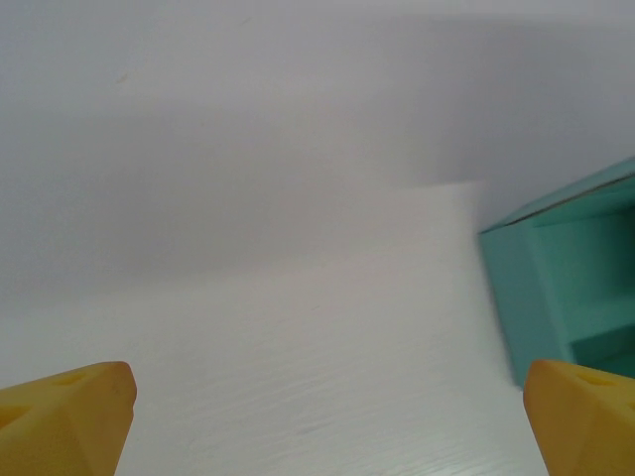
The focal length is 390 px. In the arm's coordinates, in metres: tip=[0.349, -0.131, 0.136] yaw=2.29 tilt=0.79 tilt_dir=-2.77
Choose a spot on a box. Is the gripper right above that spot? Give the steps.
Box: pixel (559, 258)
Going straight down, the gripper lands at: (247, 363)
Error right in the image ≈ 0.223 m
Error up in the image ≈ 0.069 m
Image right, in the arm's axes = (cos(yaw), sin(yaw)) = (cos(2.29), sin(2.29)) = (-0.659, 0.752)
Image up, in the arm's axes = (-sin(yaw), cos(yaw)) = (-0.752, -0.659)
Move = error right × image right + error up × image up = 0.223 × (-0.659, 0.752) + 0.069 × (-0.752, -0.659) = (-0.199, 0.122) m
Target = tip + move = (0.349, -0.131) + (-0.199, 0.122) = (0.150, -0.009) m
Distance to move = √((-0.199)² + 0.122²) = 0.233 m
Lined up (within 0.02 m)? 0.233 ≥ 0.02, so no
